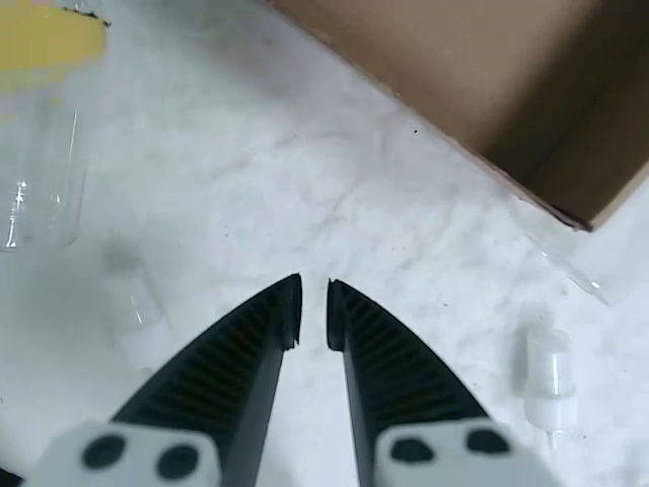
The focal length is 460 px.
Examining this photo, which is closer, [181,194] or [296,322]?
[296,322]

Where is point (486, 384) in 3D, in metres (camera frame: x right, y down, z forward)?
(0.073, 0.067, 0.220)

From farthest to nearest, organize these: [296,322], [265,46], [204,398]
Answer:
[265,46], [296,322], [204,398]

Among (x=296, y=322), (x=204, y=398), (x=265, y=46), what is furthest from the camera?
(x=265, y=46)

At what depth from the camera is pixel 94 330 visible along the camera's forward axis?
0.211 meters

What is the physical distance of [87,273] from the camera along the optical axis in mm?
202

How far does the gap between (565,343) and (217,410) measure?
175 mm

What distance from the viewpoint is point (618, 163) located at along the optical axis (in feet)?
0.473

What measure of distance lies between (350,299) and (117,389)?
0.148 m

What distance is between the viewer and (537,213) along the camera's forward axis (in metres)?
0.196

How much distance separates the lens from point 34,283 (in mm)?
204

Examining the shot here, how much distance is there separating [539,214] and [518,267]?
0.081ft

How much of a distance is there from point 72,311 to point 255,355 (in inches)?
5.62

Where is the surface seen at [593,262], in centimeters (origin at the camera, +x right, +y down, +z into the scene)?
(11.5, 0.8, 20.2)

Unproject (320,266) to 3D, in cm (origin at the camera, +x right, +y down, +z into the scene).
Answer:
(-0.5, 1.0, 20.2)

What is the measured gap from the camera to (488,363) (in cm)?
21.7

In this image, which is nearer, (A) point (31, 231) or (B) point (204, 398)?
(B) point (204, 398)

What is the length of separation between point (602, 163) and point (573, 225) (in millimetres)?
31

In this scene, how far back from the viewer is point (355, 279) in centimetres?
20.4

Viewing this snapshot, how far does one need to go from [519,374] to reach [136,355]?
0.181 metres

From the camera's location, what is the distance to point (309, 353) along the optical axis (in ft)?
0.705

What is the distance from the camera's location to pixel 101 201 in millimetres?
193
